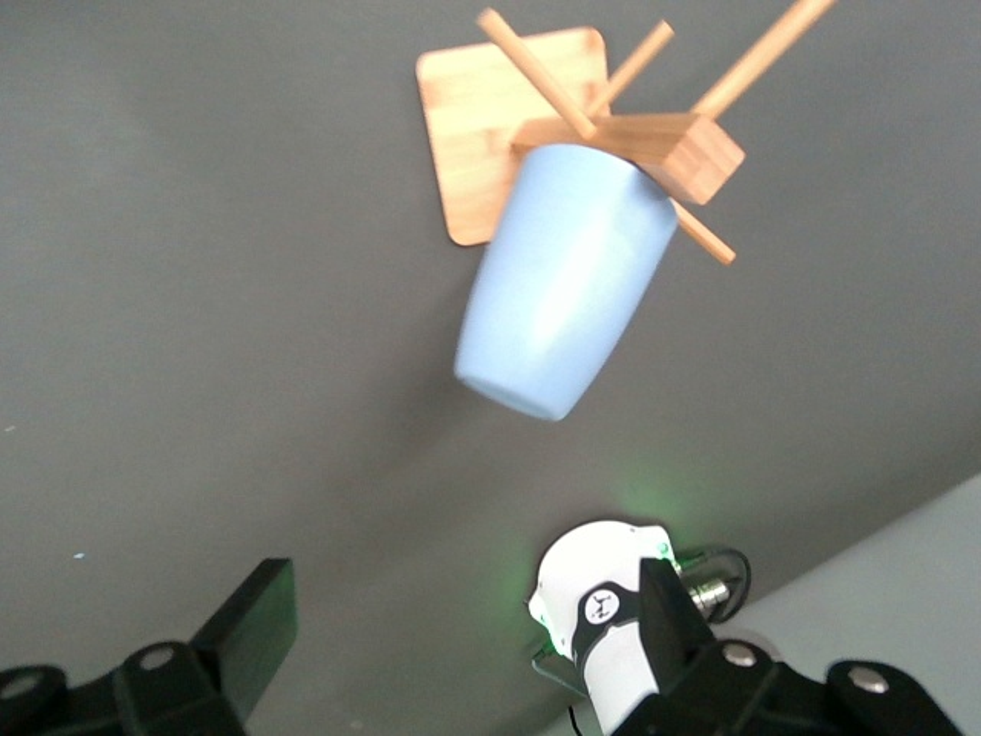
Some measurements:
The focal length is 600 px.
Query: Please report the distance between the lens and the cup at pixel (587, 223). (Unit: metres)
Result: 0.242 metres
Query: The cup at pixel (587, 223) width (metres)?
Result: 0.071 metres
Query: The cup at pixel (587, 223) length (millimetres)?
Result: 111 millimetres
